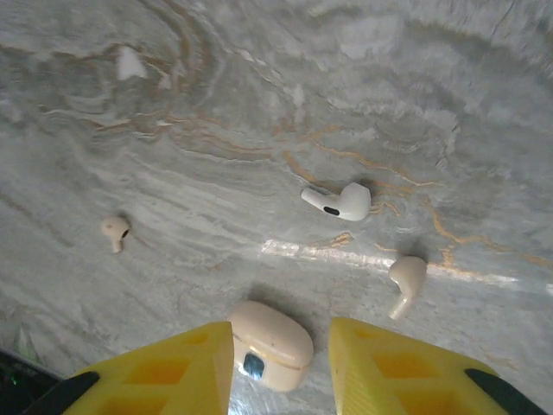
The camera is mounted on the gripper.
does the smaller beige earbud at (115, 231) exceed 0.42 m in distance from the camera No
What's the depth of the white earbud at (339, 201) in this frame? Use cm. 14.7 cm
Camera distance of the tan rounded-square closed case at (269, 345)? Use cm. 17.8 cm
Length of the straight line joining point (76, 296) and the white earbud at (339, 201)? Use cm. 26.9 cm
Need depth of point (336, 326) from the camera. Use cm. 8.5 cm
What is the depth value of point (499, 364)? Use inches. 5.9 in
